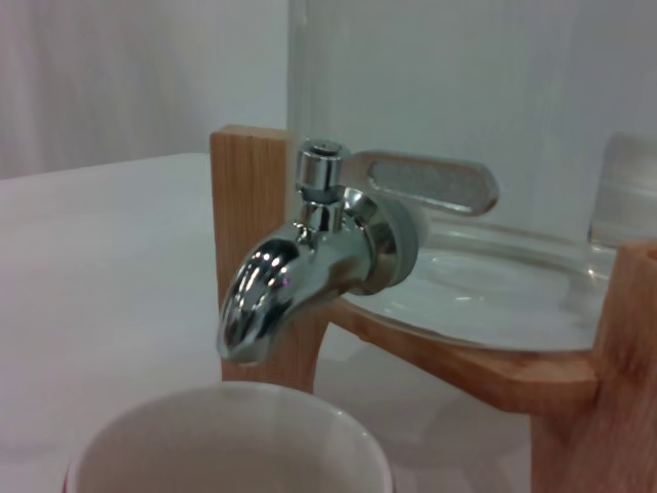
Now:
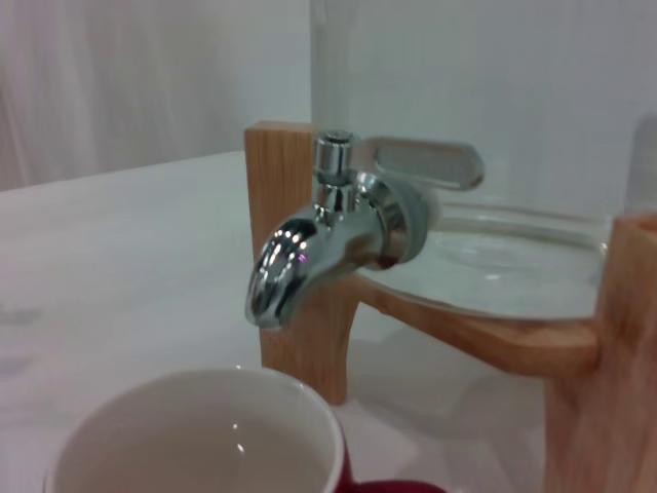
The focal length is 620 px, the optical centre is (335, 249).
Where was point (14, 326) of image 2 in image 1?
out of view
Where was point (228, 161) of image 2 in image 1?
[183, 164]
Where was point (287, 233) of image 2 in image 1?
[266, 256]
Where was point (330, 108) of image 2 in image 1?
[311, 115]
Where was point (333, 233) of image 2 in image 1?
[316, 256]
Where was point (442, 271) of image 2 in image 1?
[430, 296]
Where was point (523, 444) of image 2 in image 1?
[497, 473]
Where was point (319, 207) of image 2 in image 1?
[302, 227]
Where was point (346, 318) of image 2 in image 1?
[316, 340]
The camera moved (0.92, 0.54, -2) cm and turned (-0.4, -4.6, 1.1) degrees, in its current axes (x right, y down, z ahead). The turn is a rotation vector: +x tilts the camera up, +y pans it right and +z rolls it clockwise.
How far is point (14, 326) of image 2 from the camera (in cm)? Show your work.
Match in image 1: out of view, so can't triangulate
Depth by eye ~ 39.0 cm
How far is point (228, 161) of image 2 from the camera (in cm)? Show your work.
Match in image 1: (183, 164)
Lens distortion: small
Without the rotation = (183, 164) rotated by (0.4, 4.6, -1.1) degrees = (233, 163)
Disparity in x = 233 - 228 = 5 px, too small to triangulate
Depth by eye ~ 71.1 cm
